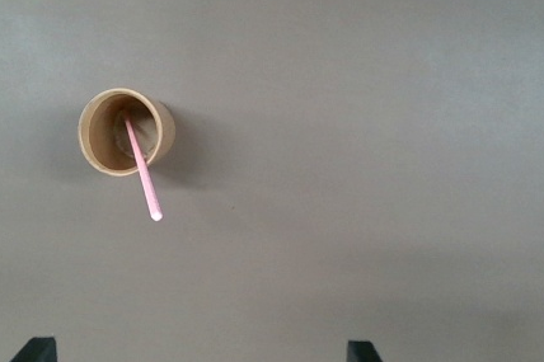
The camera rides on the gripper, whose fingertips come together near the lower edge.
**Question:** which way to nudge the arm for the cup at 102,127, left or right
**Answer:** The answer is left.

**Question:** how much further does the gripper need to advance to be level with the cup at 102,127
Round it.
**Answer:** Around 37 centimeters to go.

